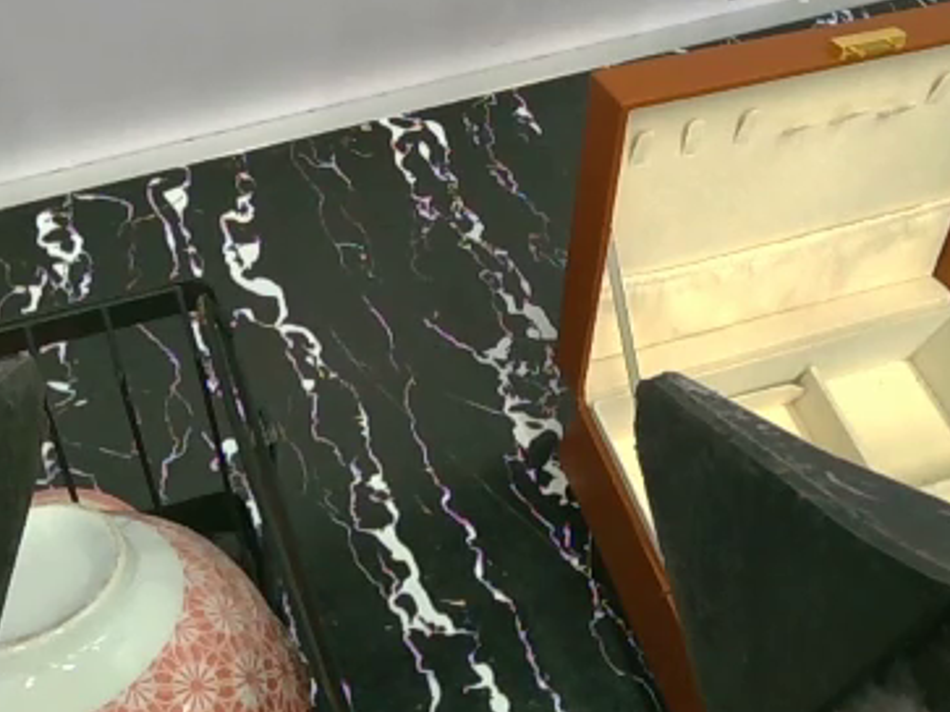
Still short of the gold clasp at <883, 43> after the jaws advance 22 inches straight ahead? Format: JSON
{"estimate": false}
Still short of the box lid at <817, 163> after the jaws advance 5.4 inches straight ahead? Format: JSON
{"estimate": true}
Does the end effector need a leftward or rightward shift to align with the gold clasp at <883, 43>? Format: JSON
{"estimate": "right"}
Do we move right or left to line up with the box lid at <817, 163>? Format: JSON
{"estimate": "right"}
